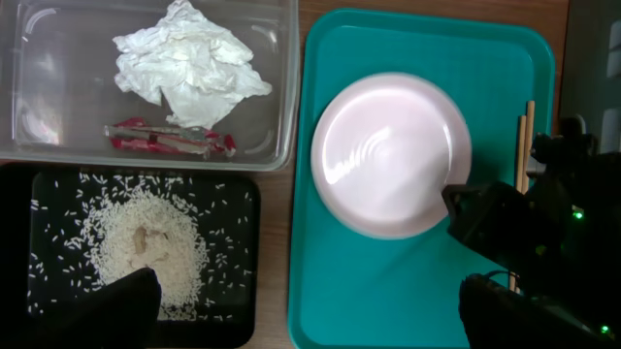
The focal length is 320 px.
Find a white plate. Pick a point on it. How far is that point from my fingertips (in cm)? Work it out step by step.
Where the fingertips would meet: pixel (308, 287), depth ≈ 9.5 cm
White plate: pixel (391, 150), depth ≈ 37.9 cm
Forward = object depth - fingertip depth = 37.9 - 9.5 = 28.4 cm
Right of the fingertips ≈ 9.7 cm
Down from the fingertips ≈ -6.3 cm
Total distance = sqrt(forward^2 + right^2 + down^2) = sqrt(28.4^2 + 9.7^2 + (-6.3)^2) = 30.7 cm
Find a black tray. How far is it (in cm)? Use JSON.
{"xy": [33, 179], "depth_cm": 34.8}
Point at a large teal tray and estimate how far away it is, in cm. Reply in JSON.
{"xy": [374, 287], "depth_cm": 38.2}
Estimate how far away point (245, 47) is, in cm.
34.3
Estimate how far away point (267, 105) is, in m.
0.364
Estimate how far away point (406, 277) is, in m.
0.385
